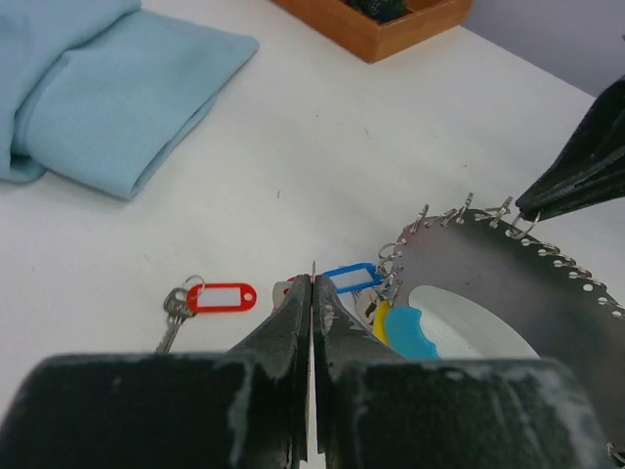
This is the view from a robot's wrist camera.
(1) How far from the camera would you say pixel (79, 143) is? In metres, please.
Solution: Its depth is about 0.287m.
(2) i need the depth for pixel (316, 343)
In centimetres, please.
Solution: That's 8.4cm.
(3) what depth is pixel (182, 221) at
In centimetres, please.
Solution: Its depth is about 30.4cm.
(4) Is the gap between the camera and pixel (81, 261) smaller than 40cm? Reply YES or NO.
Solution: YES.
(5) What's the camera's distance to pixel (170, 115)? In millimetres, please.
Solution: Somewhere near 347mm.
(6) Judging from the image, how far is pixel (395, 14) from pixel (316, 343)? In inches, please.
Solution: Around 20.4in.
